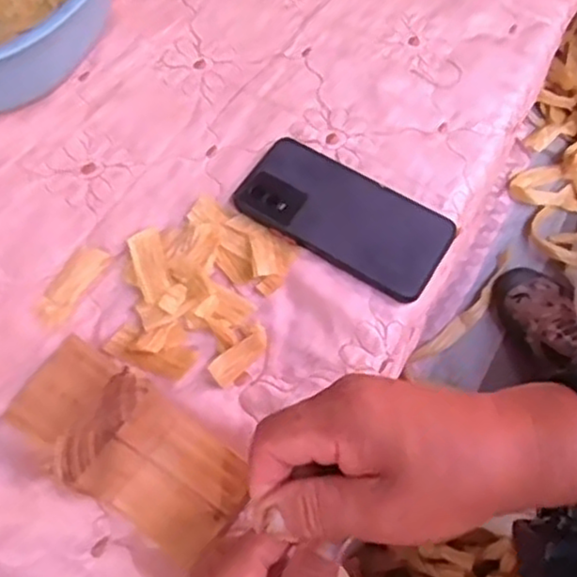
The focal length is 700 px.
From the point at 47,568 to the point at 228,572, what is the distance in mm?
185

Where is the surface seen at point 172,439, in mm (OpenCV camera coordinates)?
(-72, 94, 463)

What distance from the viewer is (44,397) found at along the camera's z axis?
1.579 feet

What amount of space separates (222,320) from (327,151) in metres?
0.17

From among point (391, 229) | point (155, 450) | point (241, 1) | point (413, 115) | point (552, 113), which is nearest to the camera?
point (155, 450)

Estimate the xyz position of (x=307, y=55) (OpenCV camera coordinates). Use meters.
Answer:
(0.017, -0.211, 0.620)

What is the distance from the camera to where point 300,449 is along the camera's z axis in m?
0.32

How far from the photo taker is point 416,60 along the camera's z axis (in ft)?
2.00

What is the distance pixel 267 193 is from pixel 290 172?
0.088ft

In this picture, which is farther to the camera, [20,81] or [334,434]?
[20,81]

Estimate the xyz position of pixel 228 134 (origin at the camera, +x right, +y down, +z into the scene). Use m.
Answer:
(-0.050, -0.130, 0.587)

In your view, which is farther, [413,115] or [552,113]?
[552,113]

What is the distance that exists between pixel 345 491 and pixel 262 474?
0.04m

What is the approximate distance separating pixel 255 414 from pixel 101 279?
0.16 metres

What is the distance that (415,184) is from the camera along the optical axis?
0.56 meters

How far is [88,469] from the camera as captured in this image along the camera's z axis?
0.39m

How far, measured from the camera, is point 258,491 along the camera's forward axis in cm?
33.1

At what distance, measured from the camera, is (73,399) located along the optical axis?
1.574 ft

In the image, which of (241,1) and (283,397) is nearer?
(283,397)

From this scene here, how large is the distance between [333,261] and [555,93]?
0.64 metres

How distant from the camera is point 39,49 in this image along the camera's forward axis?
1.748 feet

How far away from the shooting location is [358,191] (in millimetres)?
550

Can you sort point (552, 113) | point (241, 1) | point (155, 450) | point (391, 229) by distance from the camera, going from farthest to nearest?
1. point (552, 113)
2. point (241, 1)
3. point (391, 229)
4. point (155, 450)
